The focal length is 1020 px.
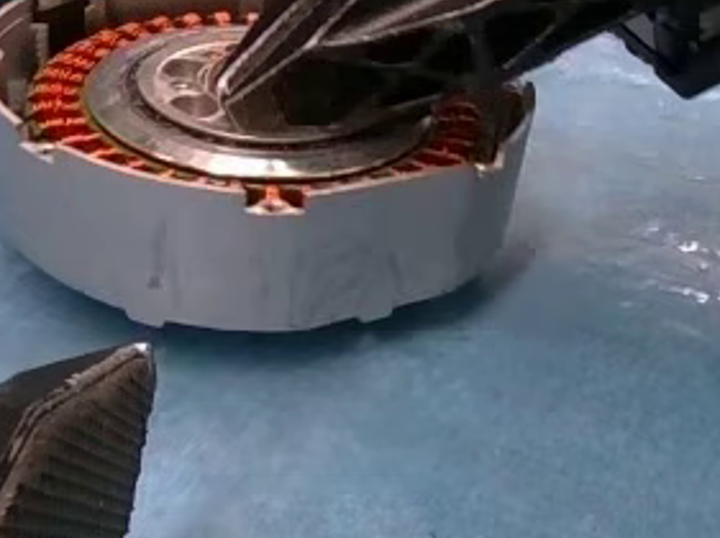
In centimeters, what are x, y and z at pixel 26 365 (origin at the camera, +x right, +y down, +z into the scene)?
(-5.0, 1.5, 15.3)

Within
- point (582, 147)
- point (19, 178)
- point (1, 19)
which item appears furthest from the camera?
point (582, 147)

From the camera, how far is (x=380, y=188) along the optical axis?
0.147 m

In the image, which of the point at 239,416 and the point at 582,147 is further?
the point at 582,147

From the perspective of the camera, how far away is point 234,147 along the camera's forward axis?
0.158 metres

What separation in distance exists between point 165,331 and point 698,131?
152 mm

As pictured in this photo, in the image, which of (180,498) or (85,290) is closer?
(180,498)

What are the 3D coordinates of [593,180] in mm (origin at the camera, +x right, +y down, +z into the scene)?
(52, -19, 222)

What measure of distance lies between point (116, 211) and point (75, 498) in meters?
0.066

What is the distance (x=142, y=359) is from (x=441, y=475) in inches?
2.01

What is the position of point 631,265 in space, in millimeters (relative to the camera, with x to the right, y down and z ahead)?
(53, 0, 193)

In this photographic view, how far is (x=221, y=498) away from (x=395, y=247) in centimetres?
4.7

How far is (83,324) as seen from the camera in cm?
16.3

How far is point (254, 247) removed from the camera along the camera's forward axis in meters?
0.145

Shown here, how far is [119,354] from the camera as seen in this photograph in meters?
0.100

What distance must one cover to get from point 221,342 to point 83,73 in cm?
5.7

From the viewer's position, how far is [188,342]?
6.31 inches

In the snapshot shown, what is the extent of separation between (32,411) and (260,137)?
8.5cm

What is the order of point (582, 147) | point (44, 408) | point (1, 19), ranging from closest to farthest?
point (44, 408) < point (1, 19) < point (582, 147)

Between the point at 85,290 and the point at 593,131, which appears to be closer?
the point at 85,290

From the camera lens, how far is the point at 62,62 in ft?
0.610

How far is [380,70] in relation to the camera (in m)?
0.155

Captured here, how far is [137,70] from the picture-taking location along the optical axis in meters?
0.179
